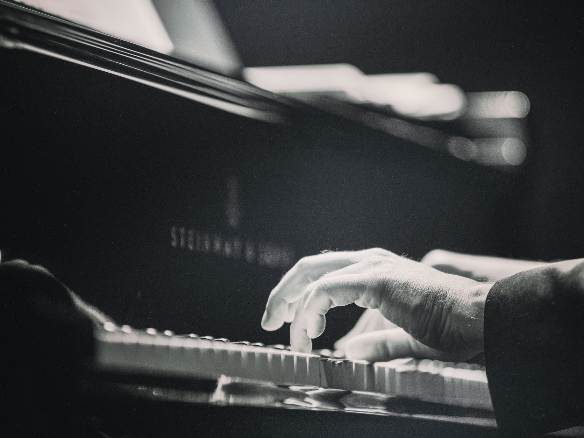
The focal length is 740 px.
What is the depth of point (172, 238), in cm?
78.6
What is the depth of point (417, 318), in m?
0.716
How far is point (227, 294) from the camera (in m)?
0.833
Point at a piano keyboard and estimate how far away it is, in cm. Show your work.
Pixel: (289, 366)
Opposite edges: (98, 345), (487, 390)
Span in the image = sqrt((487 - 98)^2 + (390 - 345)^2) = 392 px
Actual span: about 36.0 cm
Distance = focal length * actual span / span in the image = 740 * 36.0 / 392 = 68.0 cm
